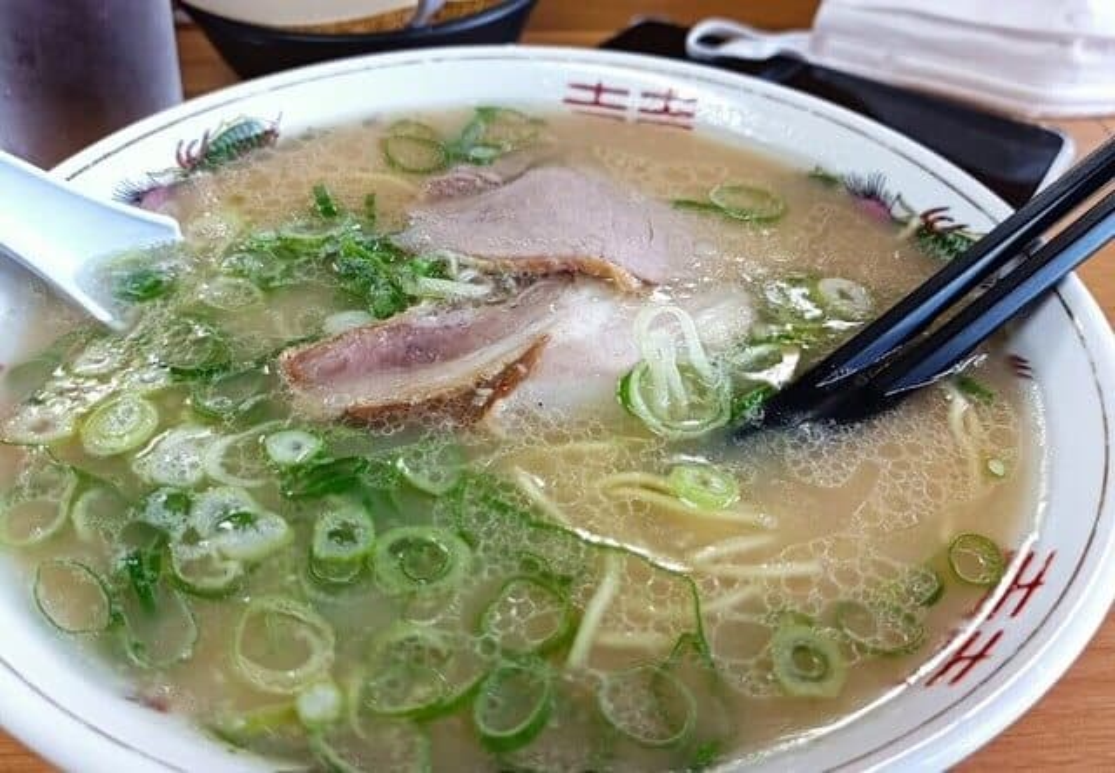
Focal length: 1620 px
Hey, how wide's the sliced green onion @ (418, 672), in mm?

19mm

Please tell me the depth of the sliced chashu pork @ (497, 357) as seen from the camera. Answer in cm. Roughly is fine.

29cm

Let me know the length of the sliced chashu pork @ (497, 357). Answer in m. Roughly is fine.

0.08m

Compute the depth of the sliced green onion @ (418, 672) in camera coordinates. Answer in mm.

248mm

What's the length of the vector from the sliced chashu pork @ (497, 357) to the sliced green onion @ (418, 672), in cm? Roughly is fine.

7cm

